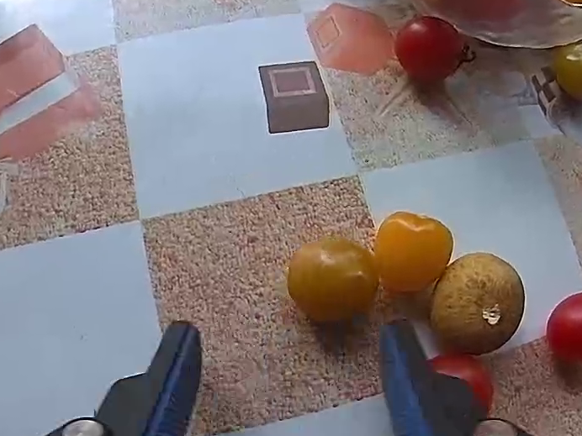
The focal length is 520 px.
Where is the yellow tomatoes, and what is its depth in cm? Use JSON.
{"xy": [332, 278], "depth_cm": 12.6}
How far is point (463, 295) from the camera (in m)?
0.125
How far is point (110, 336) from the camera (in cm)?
13.2
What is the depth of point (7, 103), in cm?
15.2
